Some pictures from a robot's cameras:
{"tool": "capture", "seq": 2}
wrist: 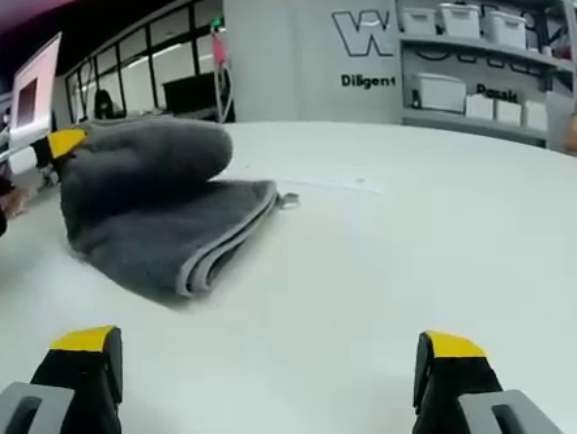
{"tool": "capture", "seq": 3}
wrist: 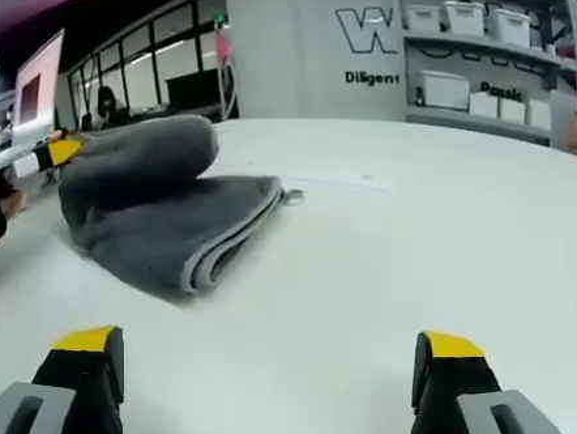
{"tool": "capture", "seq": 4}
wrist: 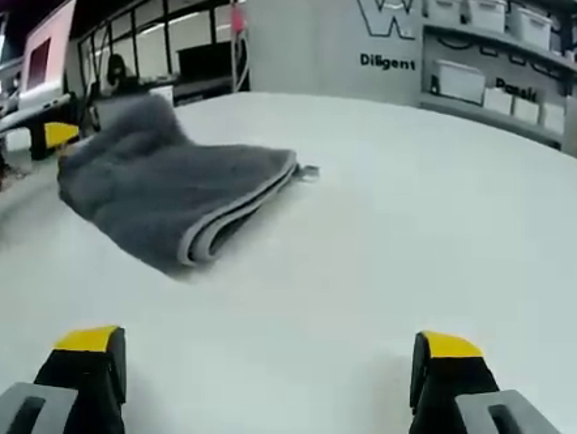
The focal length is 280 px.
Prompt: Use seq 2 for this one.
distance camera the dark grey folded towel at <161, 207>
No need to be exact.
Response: 28 centimeters

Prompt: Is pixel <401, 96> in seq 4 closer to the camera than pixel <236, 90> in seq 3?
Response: yes

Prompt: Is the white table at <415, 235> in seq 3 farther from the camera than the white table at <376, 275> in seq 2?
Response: yes

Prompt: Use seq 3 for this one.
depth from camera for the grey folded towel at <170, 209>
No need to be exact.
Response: 26 centimeters

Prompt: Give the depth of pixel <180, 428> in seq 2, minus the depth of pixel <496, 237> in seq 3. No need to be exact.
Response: -13 centimeters

